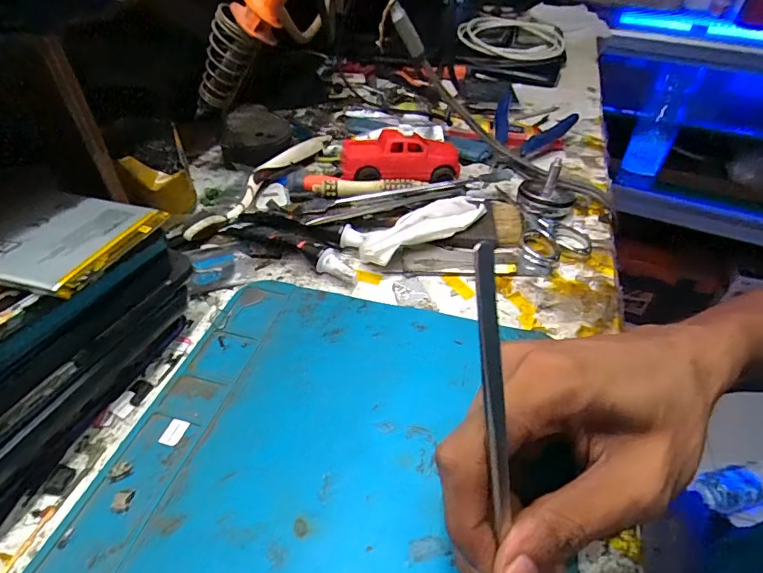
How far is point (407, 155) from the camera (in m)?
0.342
